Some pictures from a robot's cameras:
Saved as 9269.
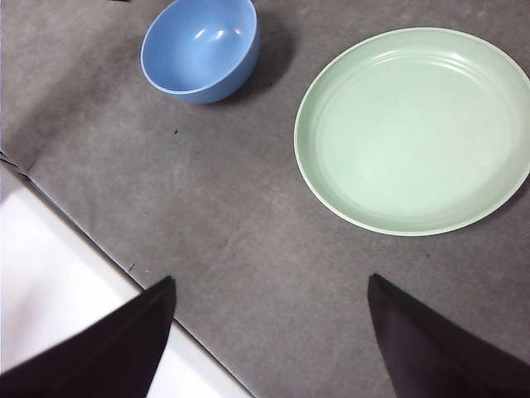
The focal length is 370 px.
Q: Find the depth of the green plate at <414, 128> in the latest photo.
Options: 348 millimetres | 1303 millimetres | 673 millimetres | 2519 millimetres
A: 348 millimetres
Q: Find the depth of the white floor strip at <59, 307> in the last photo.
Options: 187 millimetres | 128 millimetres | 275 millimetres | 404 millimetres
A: 404 millimetres
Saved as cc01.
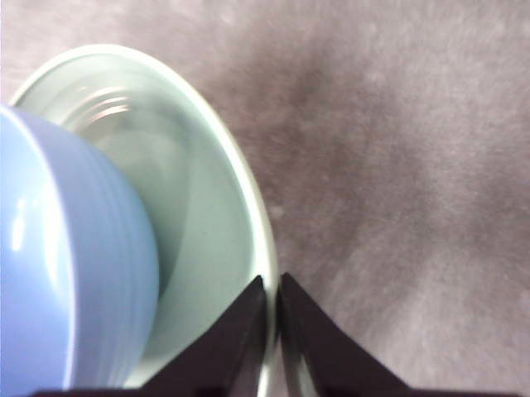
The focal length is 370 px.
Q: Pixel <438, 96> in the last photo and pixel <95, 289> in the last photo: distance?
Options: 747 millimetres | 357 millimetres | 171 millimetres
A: 171 millimetres
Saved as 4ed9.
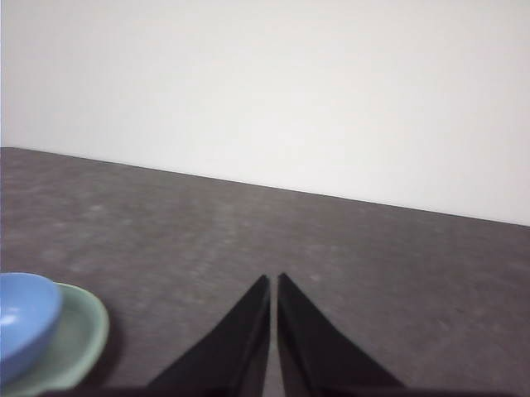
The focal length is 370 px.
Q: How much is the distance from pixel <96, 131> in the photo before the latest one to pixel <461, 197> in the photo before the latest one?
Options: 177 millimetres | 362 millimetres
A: 177 millimetres
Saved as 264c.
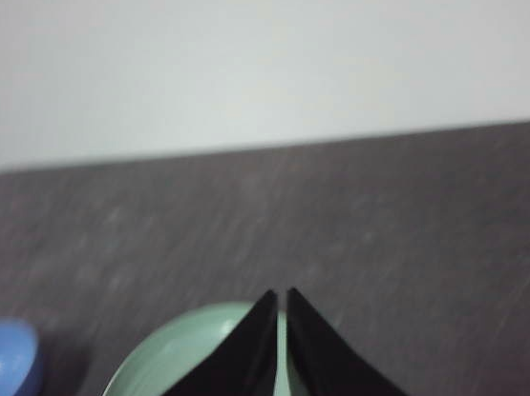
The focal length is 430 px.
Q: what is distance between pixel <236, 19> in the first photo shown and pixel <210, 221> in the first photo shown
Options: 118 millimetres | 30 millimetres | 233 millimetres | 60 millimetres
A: 233 millimetres
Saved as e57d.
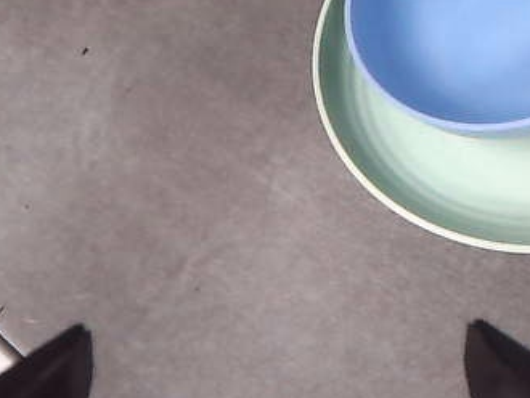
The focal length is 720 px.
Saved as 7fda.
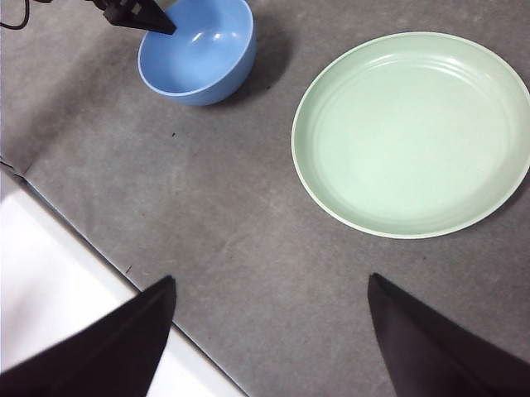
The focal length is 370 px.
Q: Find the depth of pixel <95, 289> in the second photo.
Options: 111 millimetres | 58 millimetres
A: 111 millimetres
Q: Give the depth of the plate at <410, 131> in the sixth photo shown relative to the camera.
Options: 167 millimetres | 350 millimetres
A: 350 millimetres
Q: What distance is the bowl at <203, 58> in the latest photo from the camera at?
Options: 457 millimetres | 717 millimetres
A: 457 millimetres
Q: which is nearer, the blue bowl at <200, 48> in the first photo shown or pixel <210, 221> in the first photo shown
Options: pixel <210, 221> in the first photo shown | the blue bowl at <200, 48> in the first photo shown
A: pixel <210, 221> in the first photo shown
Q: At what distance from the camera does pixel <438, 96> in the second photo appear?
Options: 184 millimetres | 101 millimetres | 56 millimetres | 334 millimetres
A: 184 millimetres
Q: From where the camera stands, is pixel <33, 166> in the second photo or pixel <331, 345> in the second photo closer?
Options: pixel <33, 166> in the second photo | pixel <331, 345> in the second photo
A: pixel <331, 345> in the second photo
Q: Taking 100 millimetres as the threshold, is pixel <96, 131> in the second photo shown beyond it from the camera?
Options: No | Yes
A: Yes
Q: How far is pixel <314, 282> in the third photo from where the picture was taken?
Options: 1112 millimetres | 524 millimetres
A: 524 millimetres
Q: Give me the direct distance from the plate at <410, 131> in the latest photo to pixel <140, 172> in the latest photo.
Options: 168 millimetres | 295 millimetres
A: 295 millimetres
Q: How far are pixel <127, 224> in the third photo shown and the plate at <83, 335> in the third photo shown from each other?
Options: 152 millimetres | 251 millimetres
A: 251 millimetres
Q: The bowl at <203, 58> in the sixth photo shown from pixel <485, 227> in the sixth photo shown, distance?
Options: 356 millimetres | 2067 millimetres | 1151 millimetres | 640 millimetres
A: 356 millimetres
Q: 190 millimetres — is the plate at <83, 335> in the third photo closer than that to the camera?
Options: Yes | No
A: No
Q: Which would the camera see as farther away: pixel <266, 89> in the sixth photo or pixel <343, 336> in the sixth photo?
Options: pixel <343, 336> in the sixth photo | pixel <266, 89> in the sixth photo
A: pixel <266, 89> in the sixth photo
